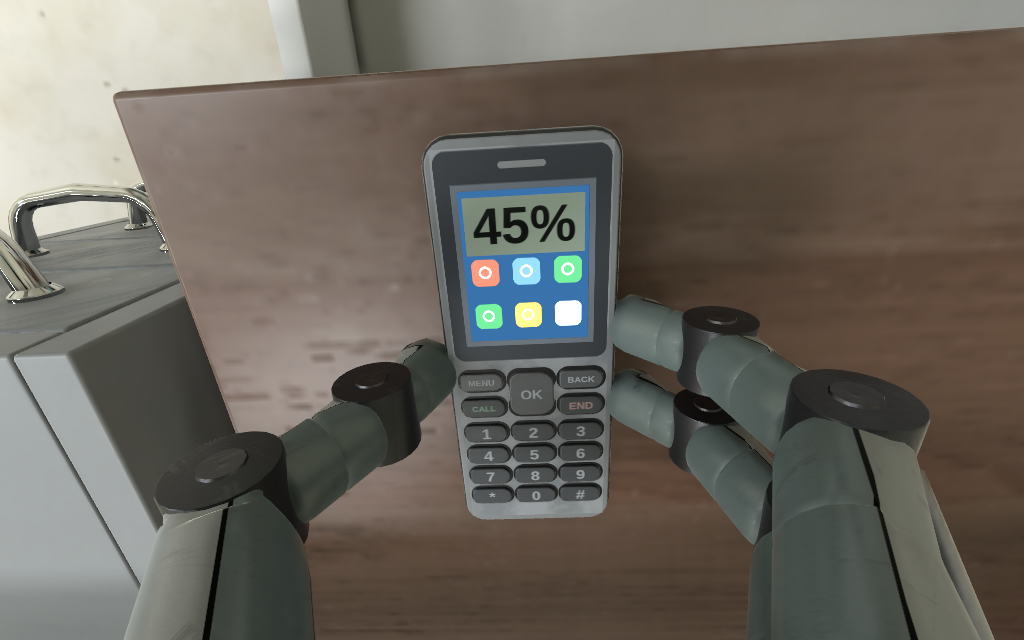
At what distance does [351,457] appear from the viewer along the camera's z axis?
90 mm

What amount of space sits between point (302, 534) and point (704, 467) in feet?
0.277

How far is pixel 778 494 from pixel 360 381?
84 mm

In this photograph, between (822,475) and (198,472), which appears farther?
(198,472)

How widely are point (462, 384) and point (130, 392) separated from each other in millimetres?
146

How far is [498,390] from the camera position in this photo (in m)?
0.125

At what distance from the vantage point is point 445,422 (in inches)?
7.16

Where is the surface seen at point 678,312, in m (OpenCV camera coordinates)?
(0.040, -0.002, 0.106)

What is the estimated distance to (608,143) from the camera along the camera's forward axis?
9.9 centimetres

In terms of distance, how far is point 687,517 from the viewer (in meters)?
0.198

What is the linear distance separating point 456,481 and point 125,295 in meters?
0.181

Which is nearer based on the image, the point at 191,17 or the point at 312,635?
the point at 312,635

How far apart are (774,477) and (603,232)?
0.063m

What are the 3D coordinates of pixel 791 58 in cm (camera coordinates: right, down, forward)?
(8.0, -7.5, 12.7)

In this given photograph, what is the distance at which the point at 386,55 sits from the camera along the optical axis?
227mm

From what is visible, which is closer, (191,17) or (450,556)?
(450,556)

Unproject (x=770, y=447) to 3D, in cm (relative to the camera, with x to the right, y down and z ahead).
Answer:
(4.6, 2.3, 7.9)

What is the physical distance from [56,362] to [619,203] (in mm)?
194

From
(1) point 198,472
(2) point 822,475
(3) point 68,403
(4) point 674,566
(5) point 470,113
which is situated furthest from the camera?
(4) point 674,566

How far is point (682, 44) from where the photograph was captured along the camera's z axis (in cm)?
22.0

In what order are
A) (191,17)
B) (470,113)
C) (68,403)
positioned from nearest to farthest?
(470,113) < (68,403) < (191,17)

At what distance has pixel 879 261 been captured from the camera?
5.89 inches

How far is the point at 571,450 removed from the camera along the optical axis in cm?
13.2
